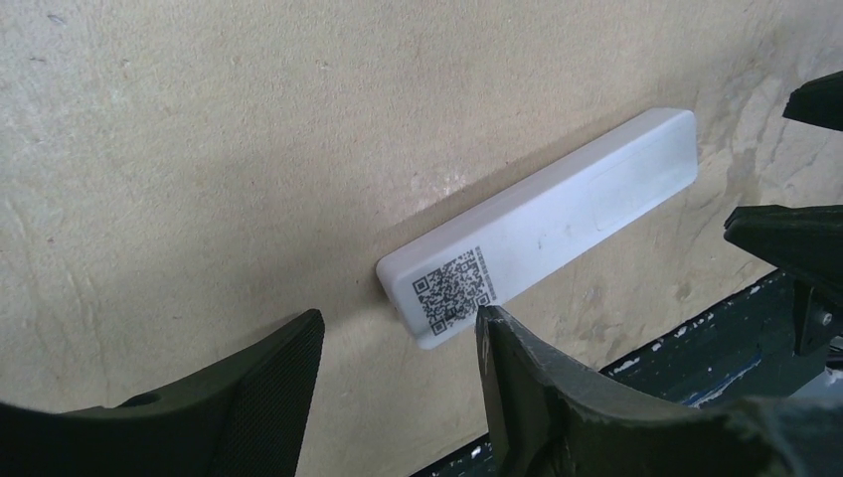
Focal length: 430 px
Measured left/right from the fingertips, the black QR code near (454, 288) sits 0.018 metres right.
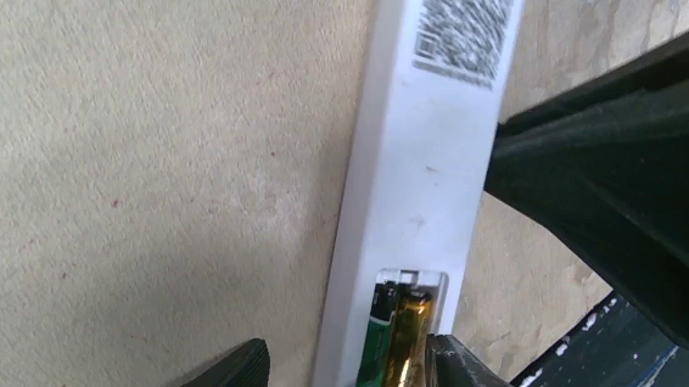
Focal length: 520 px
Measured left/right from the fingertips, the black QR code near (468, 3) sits 0.031 metres right.
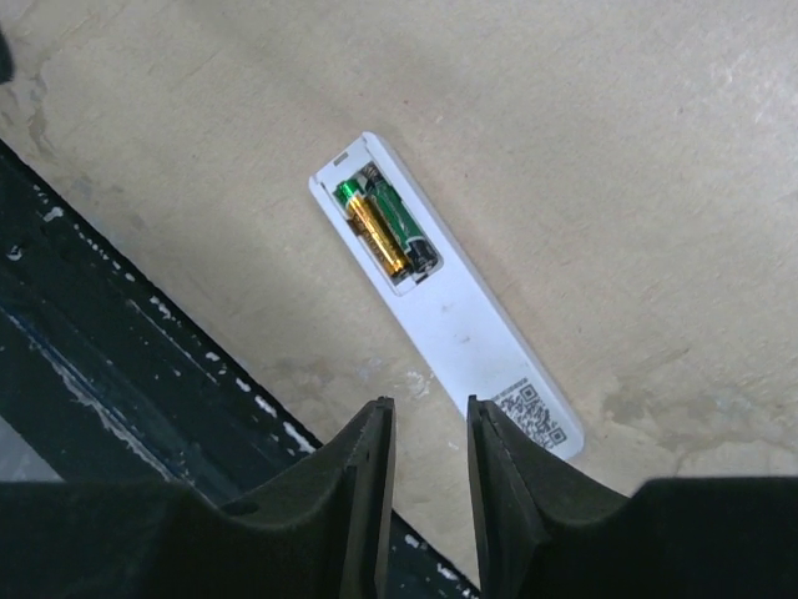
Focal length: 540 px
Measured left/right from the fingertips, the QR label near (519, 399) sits 0.032 metres right.
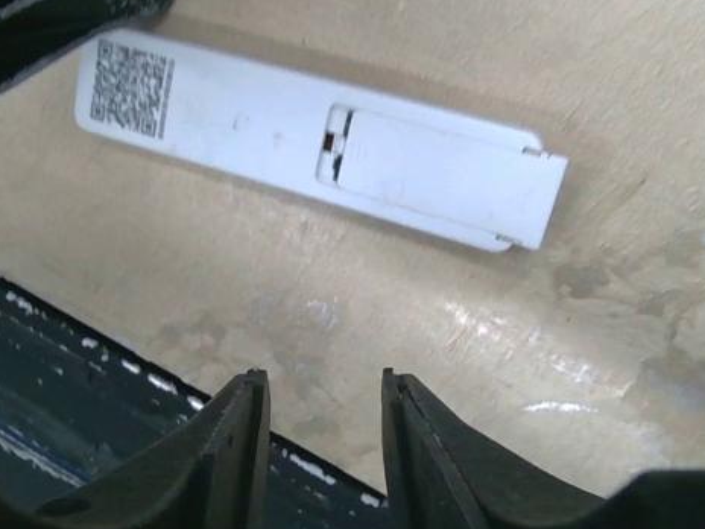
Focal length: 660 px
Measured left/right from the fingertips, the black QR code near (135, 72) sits 0.061 metres left.
